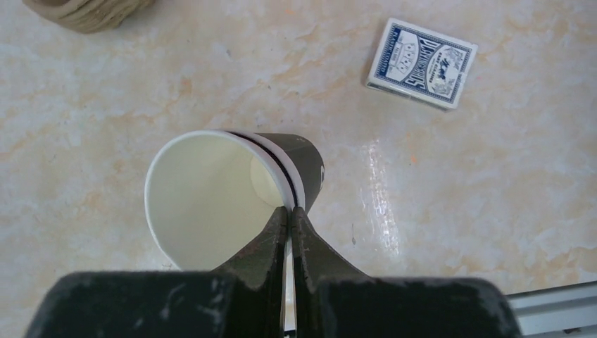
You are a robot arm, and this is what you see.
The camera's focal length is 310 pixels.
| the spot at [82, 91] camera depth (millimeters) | 324 |
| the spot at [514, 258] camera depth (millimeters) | 315 |
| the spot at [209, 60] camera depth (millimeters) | 318 |
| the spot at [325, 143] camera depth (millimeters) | 318 |
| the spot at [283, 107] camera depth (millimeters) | 318 |
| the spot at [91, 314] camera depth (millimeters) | 31 |
